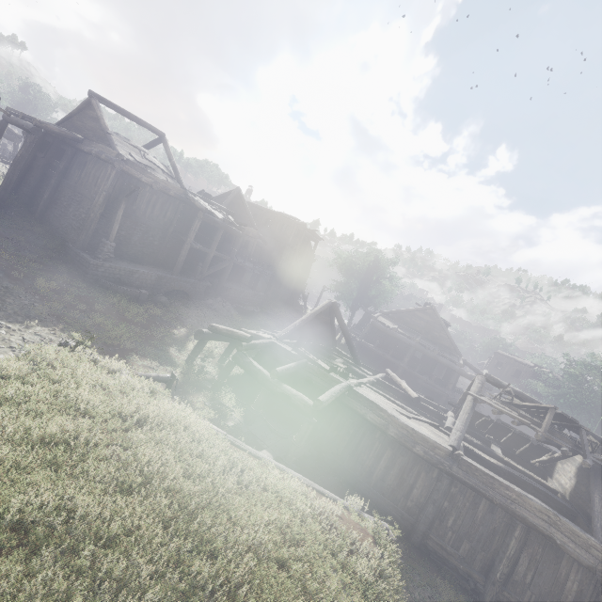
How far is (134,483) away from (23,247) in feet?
58.2

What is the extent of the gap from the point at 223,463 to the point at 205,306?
18972 millimetres

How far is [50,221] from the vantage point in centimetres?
1908

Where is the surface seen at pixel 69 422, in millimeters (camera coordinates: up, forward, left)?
(-1796, 4438, 3418)

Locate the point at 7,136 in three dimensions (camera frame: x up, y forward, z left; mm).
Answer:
(16393, 30062, 29358)

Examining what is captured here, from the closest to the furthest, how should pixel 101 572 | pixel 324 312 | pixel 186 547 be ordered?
pixel 101 572 < pixel 186 547 < pixel 324 312

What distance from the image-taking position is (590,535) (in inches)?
366

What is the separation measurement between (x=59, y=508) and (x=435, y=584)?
1156 cm

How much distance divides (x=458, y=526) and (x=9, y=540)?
12.6m

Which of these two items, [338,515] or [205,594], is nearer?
[205,594]

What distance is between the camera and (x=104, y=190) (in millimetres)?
17297

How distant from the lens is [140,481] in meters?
3.99

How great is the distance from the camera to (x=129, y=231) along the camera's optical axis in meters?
19.6

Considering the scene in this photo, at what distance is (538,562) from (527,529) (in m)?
0.92

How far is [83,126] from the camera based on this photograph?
64.0ft

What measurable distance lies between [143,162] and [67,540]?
21.0 meters

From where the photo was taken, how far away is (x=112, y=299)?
16.4 m

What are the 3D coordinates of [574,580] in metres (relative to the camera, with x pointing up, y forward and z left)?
(-8.39, 9.02, -8.19)

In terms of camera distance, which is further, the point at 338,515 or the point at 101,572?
the point at 338,515

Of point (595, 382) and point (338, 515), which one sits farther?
point (595, 382)

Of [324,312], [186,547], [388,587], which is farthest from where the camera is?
[324,312]

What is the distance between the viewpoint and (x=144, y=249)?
69.1 ft

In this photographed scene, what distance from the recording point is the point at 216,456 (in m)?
5.41
